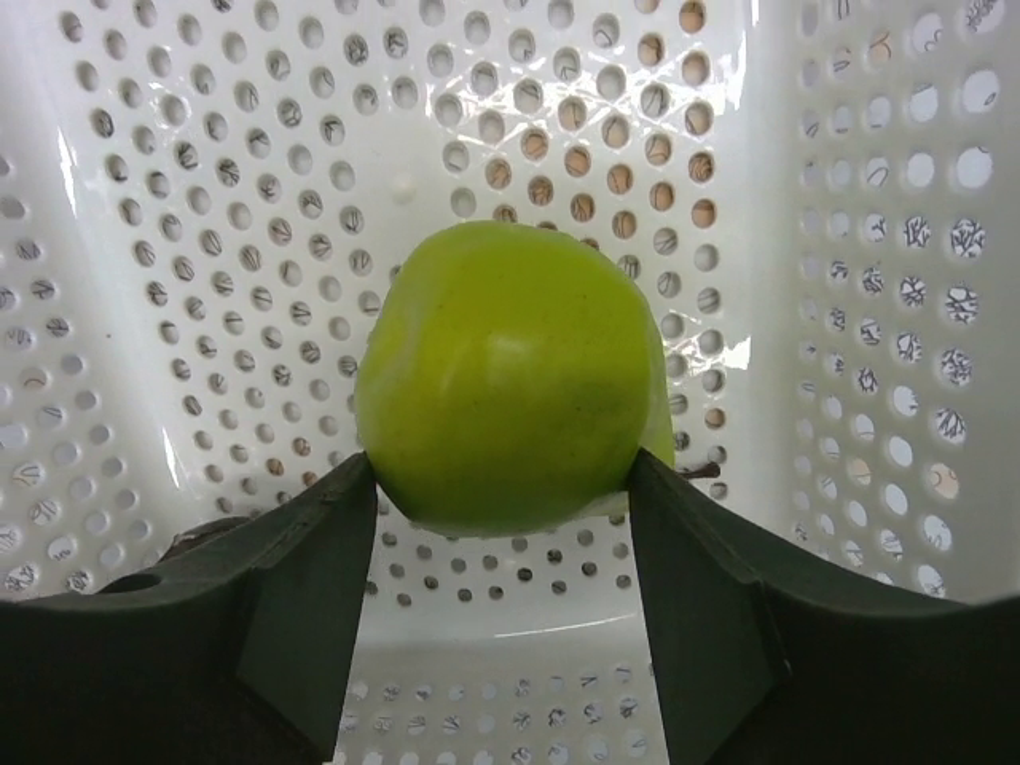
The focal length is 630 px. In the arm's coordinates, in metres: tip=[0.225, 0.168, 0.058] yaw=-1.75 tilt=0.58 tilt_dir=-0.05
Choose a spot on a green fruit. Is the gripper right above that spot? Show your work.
Green fruit: pixel (512, 389)
Spot straight below the gripper: (504, 470)
Offset right in the image ≈ 0.003 m
Offset up in the image ≈ 0.026 m
Image right, in the arm's axes = (cos(yaw), sin(yaw)) = (cos(-1.75), sin(-1.75)) = (-0.178, -0.984)
Image up, in the arm's axes = (-sin(yaw), cos(yaw)) = (0.984, -0.178)
Move = offset right × image right + offset up × image up = 0.003 × (-0.178, -0.984) + 0.026 × (0.984, -0.178) = (0.025, -0.008) m
Target = tip + move = (0.225, 0.168) + (0.025, -0.008) = (0.250, 0.160) m
Distance to move = √(0.025² + (-0.008)²) = 0.026 m
Lined up (within 0.02 m)? 0.026 ≥ 0.02, so no
